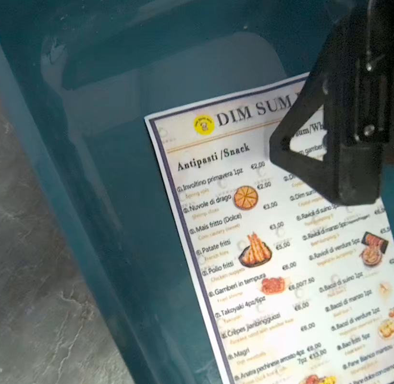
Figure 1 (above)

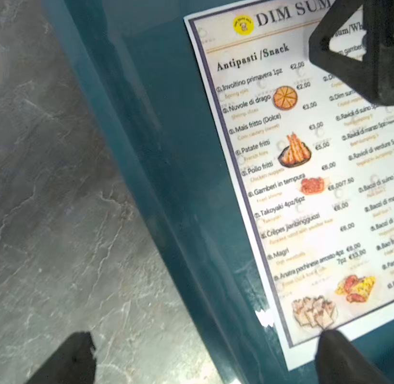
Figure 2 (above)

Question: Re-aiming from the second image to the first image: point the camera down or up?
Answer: Up

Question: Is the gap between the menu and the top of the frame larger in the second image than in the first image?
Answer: No

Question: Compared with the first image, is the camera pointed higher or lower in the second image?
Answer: Lower

